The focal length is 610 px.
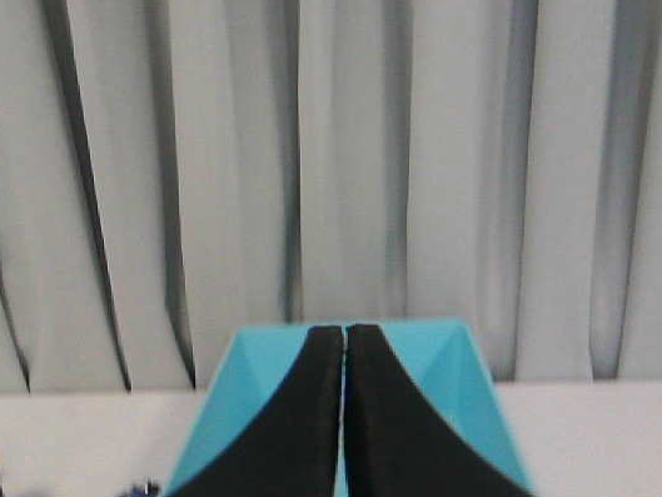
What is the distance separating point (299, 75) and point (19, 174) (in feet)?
0.94

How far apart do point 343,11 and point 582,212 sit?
311mm

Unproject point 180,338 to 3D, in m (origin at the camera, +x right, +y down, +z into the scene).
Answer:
(-0.170, 0.102, 0.710)

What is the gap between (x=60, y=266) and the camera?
0.64 m

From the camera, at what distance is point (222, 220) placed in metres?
0.63

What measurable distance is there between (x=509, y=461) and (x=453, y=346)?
19.6cm

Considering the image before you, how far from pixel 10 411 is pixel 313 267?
0.37 meters

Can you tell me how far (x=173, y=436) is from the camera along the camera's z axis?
0.64 metres

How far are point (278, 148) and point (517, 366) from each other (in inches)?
14.61

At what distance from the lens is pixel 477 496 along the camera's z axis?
2.53 inches

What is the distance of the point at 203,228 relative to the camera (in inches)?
25.15

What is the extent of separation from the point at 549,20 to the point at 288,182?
293 mm

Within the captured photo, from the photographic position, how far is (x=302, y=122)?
1.955 ft

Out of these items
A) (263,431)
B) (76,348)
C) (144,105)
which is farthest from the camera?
(76,348)

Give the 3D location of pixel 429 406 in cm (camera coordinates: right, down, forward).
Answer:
(1.4, 2.2, 8.6)

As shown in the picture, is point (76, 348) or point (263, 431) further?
point (76, 348)

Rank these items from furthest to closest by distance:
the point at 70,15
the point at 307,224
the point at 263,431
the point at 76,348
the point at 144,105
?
1. the point at 76,348
2. the point at 307,224
3. the point at 144,105
4. the point at 70,15
5. the point at 263,431

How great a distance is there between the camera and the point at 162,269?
0.65 meters

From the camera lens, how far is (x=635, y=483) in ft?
1.76

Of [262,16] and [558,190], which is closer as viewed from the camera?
[262,16]

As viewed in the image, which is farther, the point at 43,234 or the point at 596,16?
the point at 43,234

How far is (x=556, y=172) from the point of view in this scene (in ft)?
2.00

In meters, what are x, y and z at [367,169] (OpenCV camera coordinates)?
(0.037, -0.080, 0.622)
